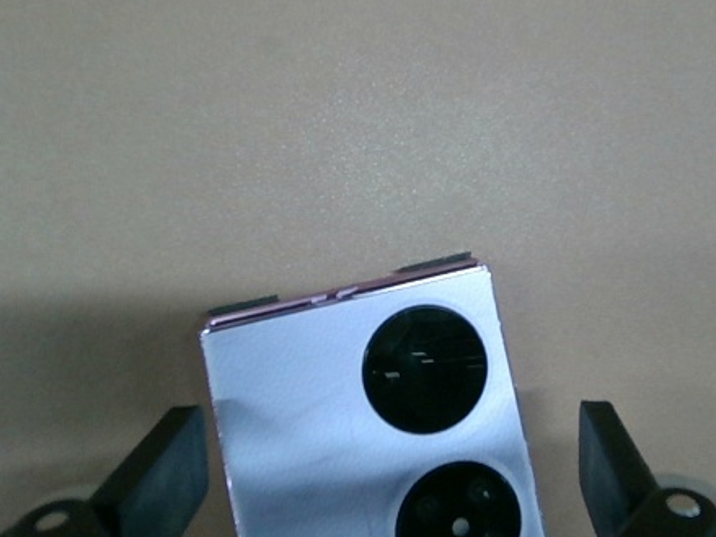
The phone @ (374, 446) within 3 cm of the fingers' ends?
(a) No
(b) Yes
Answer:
(b) Yes
